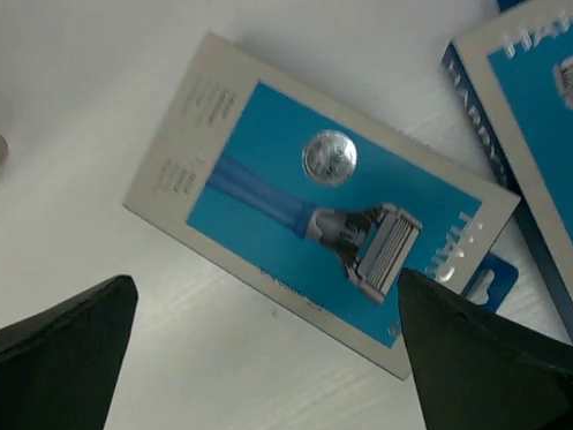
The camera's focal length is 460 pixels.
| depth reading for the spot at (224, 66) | 249 millimetres |
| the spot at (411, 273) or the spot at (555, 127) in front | the spot at (411, 273) |
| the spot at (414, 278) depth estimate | 133 millimetres |
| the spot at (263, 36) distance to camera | 279 millimetres |
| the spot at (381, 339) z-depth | 238 millimetres |
